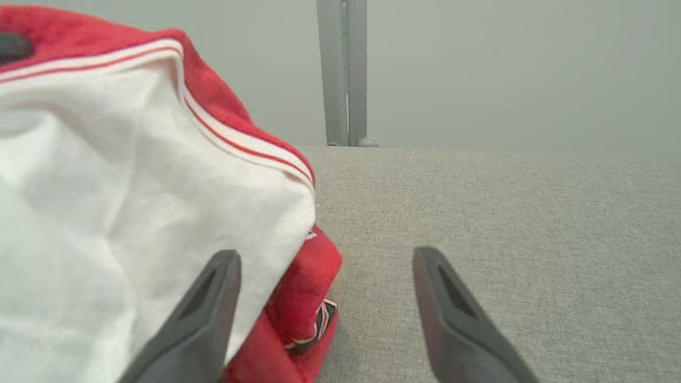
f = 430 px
Along the camera's viewing axis, point (563, 169) is 363 mm out.
When point (464, 259) and point (581, 182) are compared by camera distance, the farther is point (581, 182).
In the depth comparison of point (525, 378) and point (546, 227), the closer one is point (525, 378).
